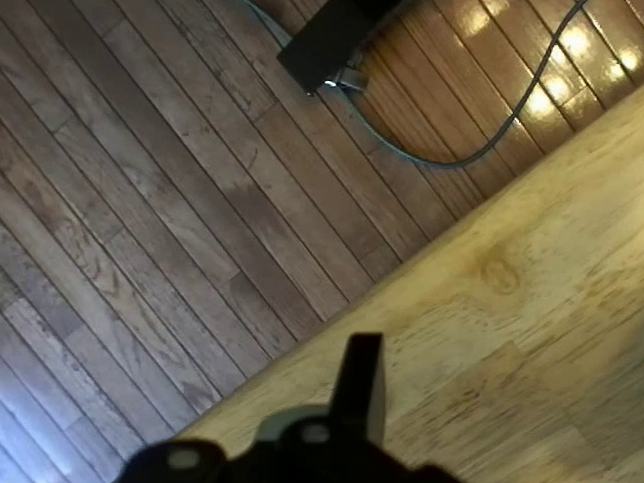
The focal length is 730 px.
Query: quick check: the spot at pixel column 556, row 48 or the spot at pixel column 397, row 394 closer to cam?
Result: spot at pixel column 397, row 394
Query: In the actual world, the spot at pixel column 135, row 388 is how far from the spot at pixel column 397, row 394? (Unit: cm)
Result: 120.0
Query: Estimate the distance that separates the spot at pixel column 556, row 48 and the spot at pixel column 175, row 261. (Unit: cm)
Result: 73.7
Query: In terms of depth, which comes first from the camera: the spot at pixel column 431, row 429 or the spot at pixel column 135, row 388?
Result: spot at pixel column 431, row 429
